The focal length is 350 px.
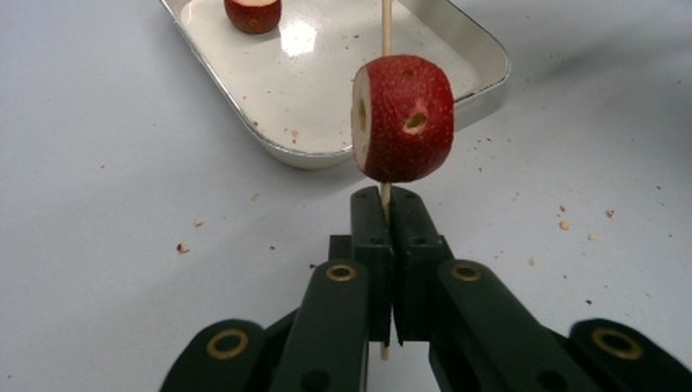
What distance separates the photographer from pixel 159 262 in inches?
4.73

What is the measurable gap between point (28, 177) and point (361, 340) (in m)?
0.143

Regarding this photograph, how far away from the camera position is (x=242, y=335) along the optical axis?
0.057 m

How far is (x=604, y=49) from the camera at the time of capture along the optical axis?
25.1cm

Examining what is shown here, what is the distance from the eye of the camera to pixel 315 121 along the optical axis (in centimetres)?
16.2

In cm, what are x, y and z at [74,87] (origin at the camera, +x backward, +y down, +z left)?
(-15.4, -4.7, 11.9)

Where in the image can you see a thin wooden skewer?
(387, 25)

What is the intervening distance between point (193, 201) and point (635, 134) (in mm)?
240

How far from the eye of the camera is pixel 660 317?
14.1 centimetres

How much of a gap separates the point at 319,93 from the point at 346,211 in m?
0.065

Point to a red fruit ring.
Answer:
[403,120]

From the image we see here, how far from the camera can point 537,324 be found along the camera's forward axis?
5.4cm

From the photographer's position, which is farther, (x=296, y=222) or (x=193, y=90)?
(x=193, y=90)

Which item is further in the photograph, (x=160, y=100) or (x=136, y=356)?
(x=160, y=100)

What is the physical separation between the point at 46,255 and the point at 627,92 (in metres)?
0.314

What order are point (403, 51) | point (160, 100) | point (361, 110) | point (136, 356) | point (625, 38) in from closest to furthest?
point (361, 110) → point (136, 356) → point (160, 100) → point (403, 51) → point (625, 38)

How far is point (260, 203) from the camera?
0.139 metres

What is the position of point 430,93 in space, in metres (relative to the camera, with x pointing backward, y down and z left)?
(-0.069, -0.020, -0.017)

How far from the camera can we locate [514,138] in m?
0.184
